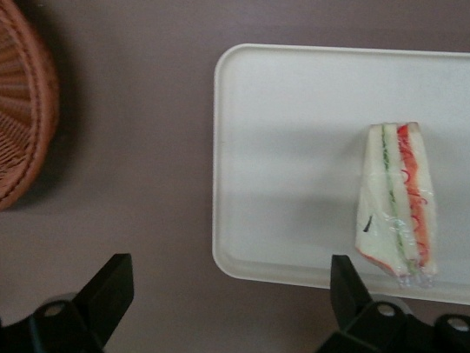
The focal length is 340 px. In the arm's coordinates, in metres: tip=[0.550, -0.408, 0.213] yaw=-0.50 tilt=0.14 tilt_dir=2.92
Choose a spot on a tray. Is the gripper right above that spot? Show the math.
Tray: at (296, 107)
Where the gripper would land: (272, 159)
Error right in the image ~ 0.025 m
Error up in the image ~ 0.057 m
Image right, in the arm's axes = (cos(yaw), sin(yaw)) = (cos(-0.50), sin(-0.50)) = (0.878, -0.479)
Image up, in the arm's axes = (-sin(yaw), cos(yaw)) = (0.479, 0.878)
Move = error right * image right + error up * image up = 0.025 * (0.878, -0.479) + 0.057 * (0.479, 0.878) = (0.049, 0.038) m
New position = tip + move = (0.550, -0.408) + (0.049, 0.038) = (0.599, -0.370) m
Distance to move = sqrt(0.049**2 + 0.038**2) = 0.062 m
Lined up (within 0.02 m)? 0.062 >= 0.02, so no
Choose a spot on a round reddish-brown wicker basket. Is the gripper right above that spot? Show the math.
Round reddish-brown wicker basket: at (18, 87)
Where the gripper would land: (272, 159)
Error right in the image ~ -0.281 m
Error up in the image ~ 0.081 m
Image right, in the arm's axes = (cos(yaw), sin(yaw)) = (cos(-0.50), sin(-0.50)) = (0.878, -0.479)
Image up, in the arm's axes = (-sin(yaw), cos(yaw)) = (0.479, 0.878)
Move = error right * image right + error up * image up = -0.281 * (0.878, -0.479) + 0.081 * (0.479, 0.878) = (-0.208, 0.206) m
New position = tip + move = (0.550, -0.408) + (-0.208, 0.206) = (0.342, -0.202) m
Distance to move = sqrt((-0.208)**2 + 0.206**2) = 0.293 m
Lined up (within 0.02 m)? 0.293 >= 0.02, so no
